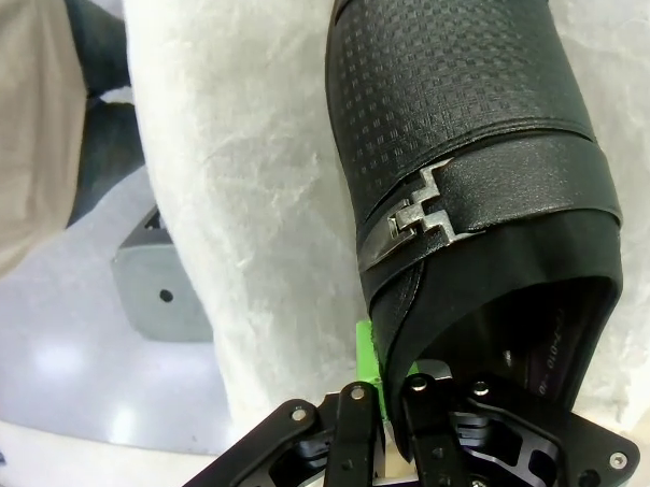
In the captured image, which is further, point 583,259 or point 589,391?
point 589,391

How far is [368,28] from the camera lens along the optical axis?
0.117m

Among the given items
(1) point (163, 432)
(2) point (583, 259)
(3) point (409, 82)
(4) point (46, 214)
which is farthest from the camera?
(1) point (163, 432)

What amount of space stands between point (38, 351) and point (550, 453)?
82.08 inches

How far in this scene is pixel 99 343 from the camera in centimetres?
143.8

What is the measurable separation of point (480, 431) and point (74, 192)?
0.471m

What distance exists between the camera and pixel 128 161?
55.1 cm

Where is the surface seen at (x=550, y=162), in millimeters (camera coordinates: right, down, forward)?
(60, -22, 91)

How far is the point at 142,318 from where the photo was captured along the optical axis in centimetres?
87.4

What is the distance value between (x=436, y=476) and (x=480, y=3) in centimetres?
13.4

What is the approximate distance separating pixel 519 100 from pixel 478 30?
0.027 metres

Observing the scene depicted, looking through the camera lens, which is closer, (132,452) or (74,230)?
(74,230)

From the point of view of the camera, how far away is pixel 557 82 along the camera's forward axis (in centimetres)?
9.9

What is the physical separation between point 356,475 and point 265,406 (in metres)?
0.100

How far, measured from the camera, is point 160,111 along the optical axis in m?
0.129

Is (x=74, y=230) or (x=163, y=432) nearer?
(x=74, y=230)

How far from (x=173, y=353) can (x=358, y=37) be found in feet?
4.997

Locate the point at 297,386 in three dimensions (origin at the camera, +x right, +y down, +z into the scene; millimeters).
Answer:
(-12, 62, 162)

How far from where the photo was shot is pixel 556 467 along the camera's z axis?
0.073 m

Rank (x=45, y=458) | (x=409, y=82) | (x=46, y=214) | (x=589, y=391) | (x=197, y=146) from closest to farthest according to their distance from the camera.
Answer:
(x=409, y=82) → (x=197, y=146) → (x=589, y=391) → (x=46, y=214) → (x=45, y=458)

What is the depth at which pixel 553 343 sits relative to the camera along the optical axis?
12.1cm

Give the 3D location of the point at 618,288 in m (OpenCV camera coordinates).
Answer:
(0.091, 0.014, 0.097)

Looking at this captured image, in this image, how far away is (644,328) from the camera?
15.3 centimetres
